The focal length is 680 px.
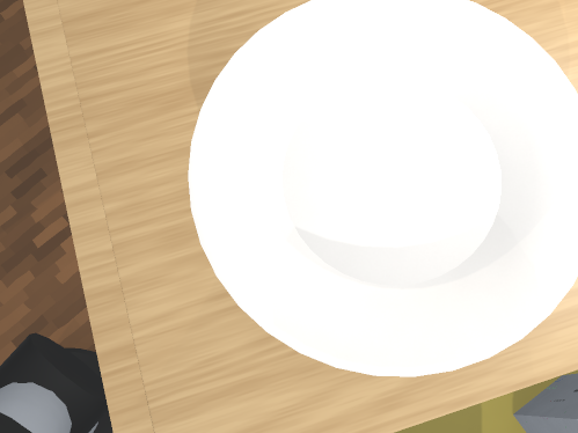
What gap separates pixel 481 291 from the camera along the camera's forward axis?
0.252 meters

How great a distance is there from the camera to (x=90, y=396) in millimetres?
593

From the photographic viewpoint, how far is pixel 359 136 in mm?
278

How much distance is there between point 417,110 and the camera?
279 mm

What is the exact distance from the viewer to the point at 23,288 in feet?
2.487

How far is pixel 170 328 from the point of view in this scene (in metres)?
0.267

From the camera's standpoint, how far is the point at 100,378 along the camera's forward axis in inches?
26.39

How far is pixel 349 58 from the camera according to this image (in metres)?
0.282
